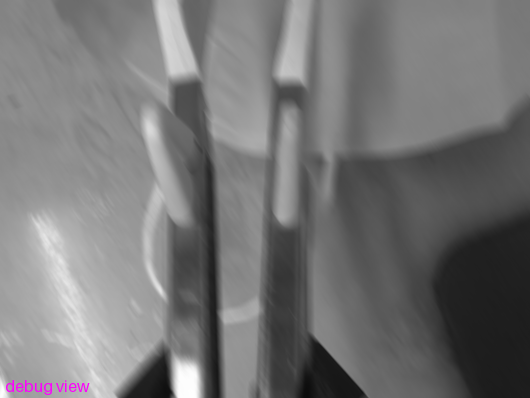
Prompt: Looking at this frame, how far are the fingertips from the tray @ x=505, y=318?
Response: roughly 23.6 cm

